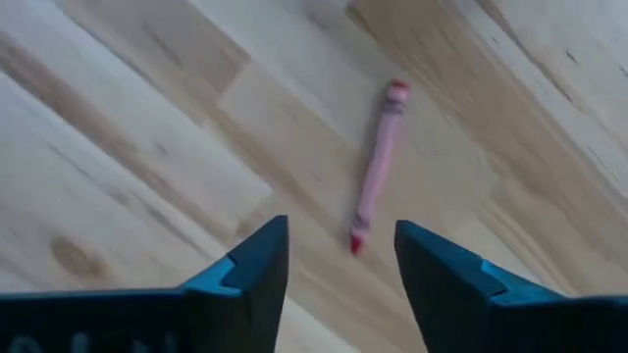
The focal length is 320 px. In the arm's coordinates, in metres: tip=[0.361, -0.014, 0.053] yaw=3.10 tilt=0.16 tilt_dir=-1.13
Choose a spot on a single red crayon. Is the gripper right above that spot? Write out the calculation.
Single red crayon: pixel (378, 167)
Going straight down, the gripper lands at: (349, 187)
Error right in the image ≈ 0.015 m
Error up in the image ≈ 0.011 m
Image right, in the arm's axes = (cos(yaw), sin(yaw)) = (cos(3.10), sin(3.10)) = (-0.999, 0.042)
Image up, in the arm's axes = (-sin(yaw), cos(yaw)) = (-0.042, -0.999)
Move = error right × image right + error up × image up = 0.015 × (-0.999, 0.042) + 0.011 × (-0.042, -0.999) = (-0.015, -0.010) m
Goal = tip + move = (0.361, -0.014) + (-0.015, -0.010) = (0.346, -0.024) m
Distance to move = √((-0.015)² + (-0.010)²) = 0.018 m
Lined up (within 0.02 m)? 0.018 < 0.02, so yes
